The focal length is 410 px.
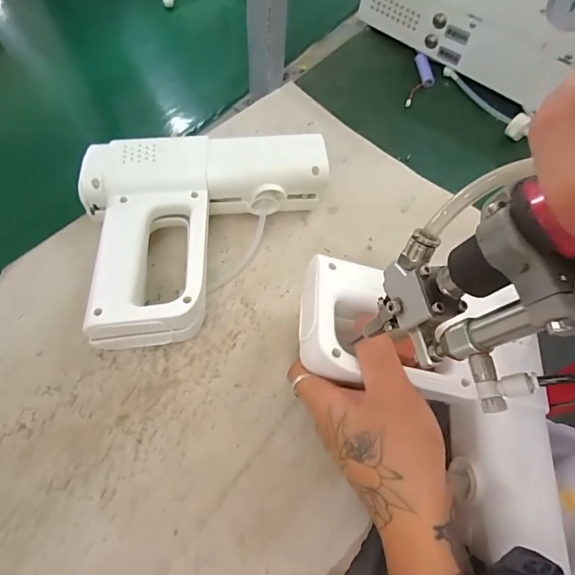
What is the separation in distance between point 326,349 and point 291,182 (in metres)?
0.16

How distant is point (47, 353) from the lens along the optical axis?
1.082 feet

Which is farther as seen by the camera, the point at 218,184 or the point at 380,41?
the point at 380,41

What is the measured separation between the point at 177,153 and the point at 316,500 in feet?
0.98

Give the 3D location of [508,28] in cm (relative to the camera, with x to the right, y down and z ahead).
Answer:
(23.7, -27.8, 43.6)

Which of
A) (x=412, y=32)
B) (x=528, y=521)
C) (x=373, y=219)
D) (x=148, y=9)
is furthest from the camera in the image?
(x=148, y=9)

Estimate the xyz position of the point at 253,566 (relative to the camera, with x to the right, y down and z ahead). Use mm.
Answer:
(-24, 194, 282)

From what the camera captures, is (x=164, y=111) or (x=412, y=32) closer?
(x=412, y=32)

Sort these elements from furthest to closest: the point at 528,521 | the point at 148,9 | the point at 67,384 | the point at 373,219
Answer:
the point at 148,9 > the point at 373,219 > the point at 67,384 > the point at 528,521

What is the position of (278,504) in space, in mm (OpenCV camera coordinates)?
(-7, 160, 299)

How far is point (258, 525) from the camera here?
29.3 centimetres

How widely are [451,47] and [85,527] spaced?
604mm

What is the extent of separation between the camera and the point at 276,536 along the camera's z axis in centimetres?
29.0

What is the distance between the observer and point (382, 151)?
1.490 ft

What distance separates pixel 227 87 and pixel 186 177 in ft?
1.90

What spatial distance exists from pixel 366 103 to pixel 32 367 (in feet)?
1.44

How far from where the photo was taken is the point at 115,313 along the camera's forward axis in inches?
11.32

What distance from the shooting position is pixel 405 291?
195 mm

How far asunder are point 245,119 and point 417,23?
0.25 m

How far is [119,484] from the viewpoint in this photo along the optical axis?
29.6 centimetres

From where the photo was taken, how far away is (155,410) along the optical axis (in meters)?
0.32

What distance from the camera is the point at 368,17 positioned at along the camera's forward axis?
525mm

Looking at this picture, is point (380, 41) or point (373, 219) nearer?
point (373, 219)
